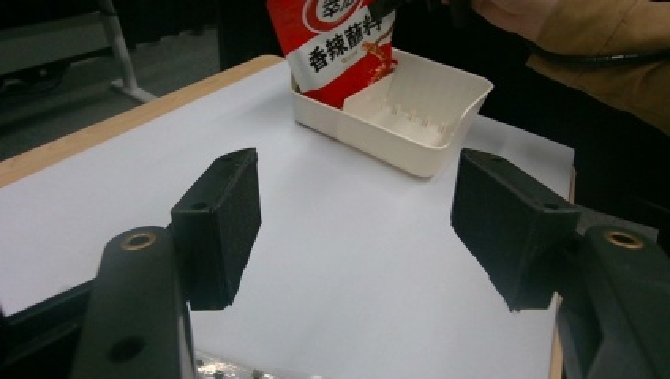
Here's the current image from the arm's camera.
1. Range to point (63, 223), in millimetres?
313
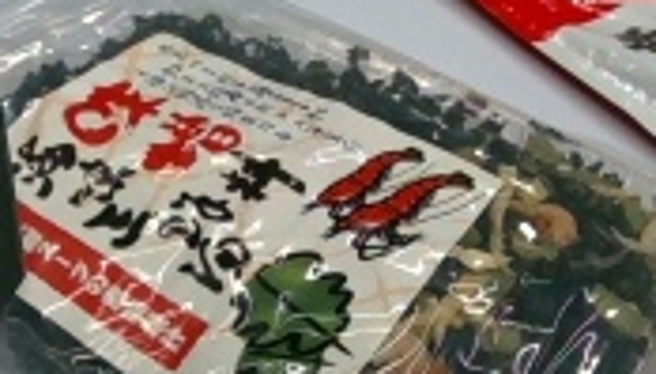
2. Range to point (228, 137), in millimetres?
222
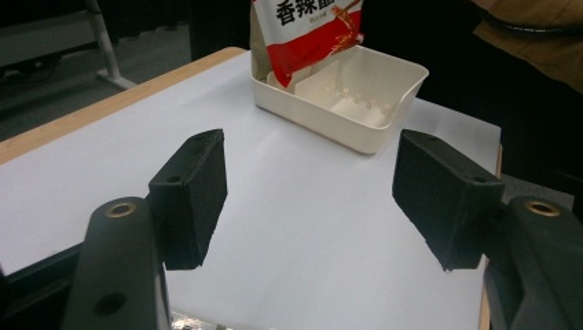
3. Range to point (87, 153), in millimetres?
365
